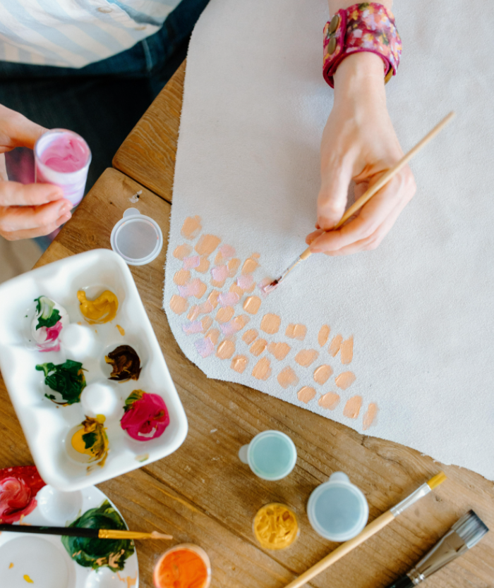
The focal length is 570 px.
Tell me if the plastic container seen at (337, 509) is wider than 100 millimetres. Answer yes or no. no
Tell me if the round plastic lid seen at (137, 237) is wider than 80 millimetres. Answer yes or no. no
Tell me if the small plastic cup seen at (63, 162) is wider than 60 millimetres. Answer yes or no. no
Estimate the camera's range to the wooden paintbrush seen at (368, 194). 421 millimetres
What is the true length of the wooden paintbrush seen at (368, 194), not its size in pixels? 187 millimetres
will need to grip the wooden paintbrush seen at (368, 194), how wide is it 6 millimetres
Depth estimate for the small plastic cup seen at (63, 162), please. 406 millimetres
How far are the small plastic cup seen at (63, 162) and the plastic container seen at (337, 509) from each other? 338 millimetres
